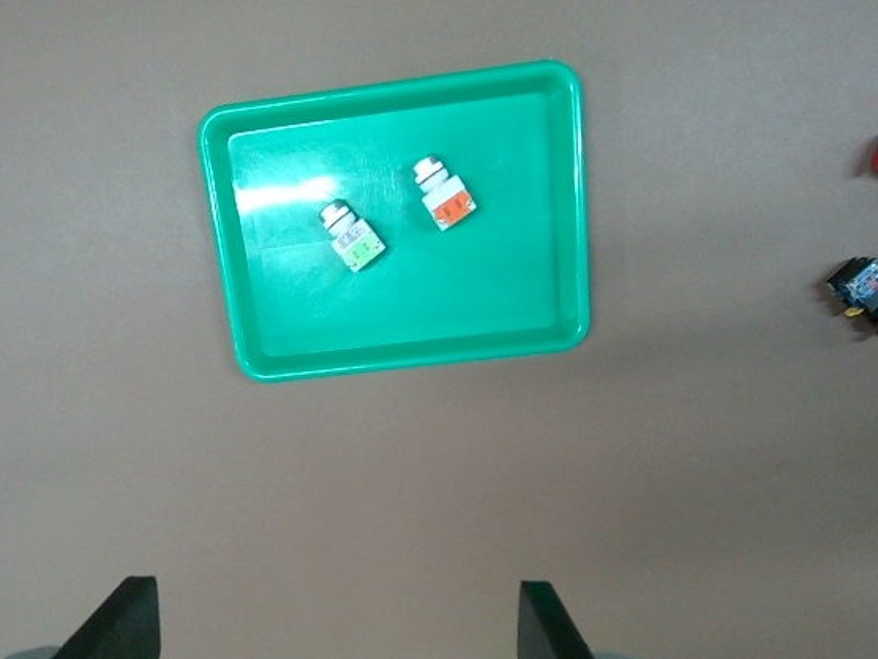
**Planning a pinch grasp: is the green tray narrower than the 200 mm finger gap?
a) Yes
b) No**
b

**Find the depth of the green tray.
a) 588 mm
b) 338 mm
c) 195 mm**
a

